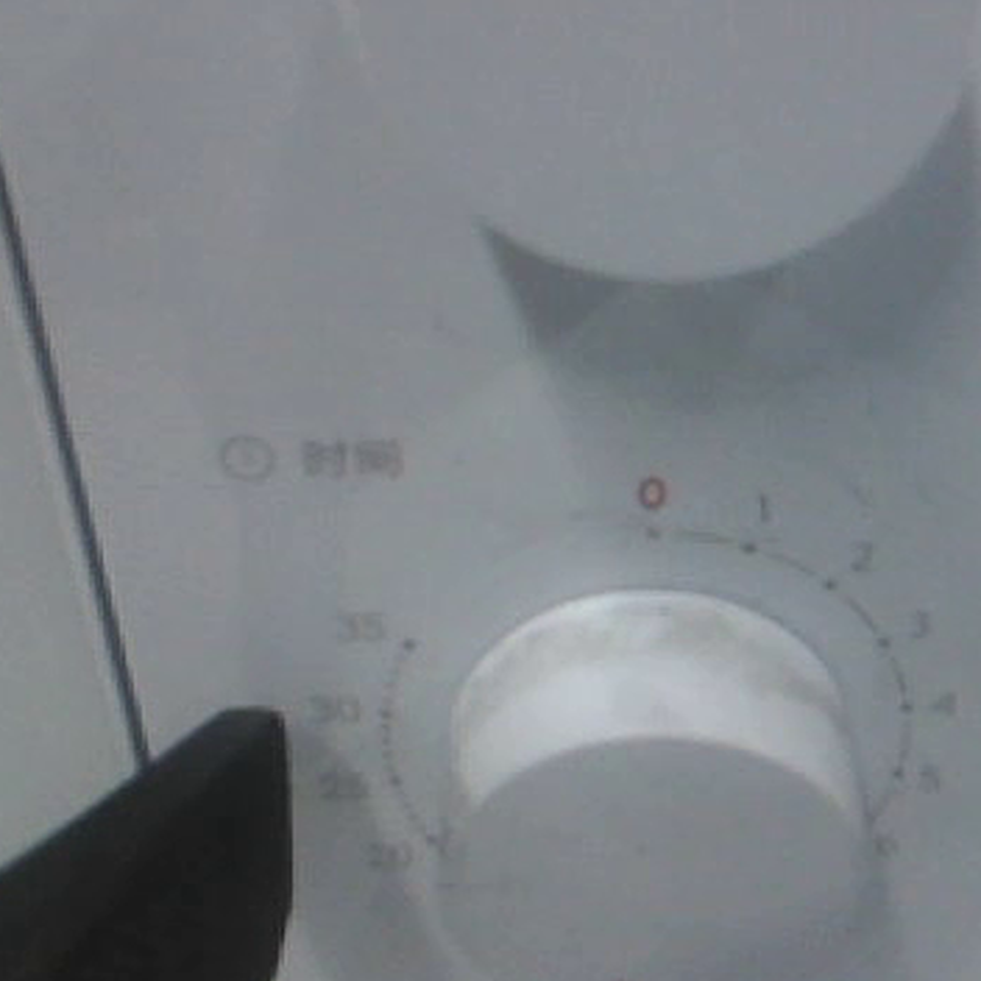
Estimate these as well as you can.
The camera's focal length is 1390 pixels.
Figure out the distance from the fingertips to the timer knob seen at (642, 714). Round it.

0.02 m

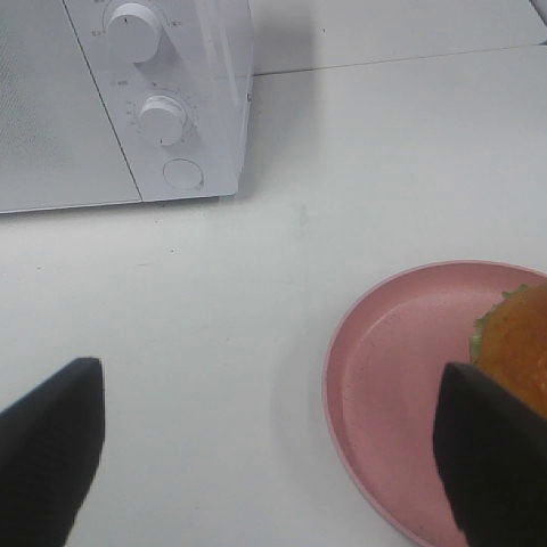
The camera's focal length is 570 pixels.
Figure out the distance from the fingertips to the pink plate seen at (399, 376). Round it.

0.29 m

